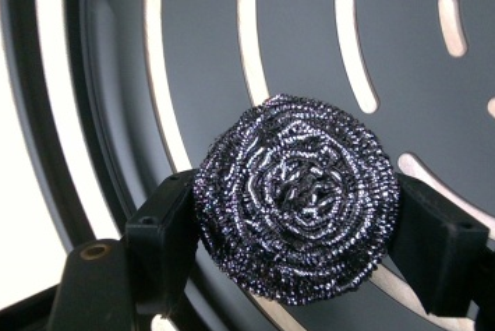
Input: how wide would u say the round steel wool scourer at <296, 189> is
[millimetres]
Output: It measures about 53 millimetres.
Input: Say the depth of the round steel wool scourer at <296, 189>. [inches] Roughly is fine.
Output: It's about 3 inches away.
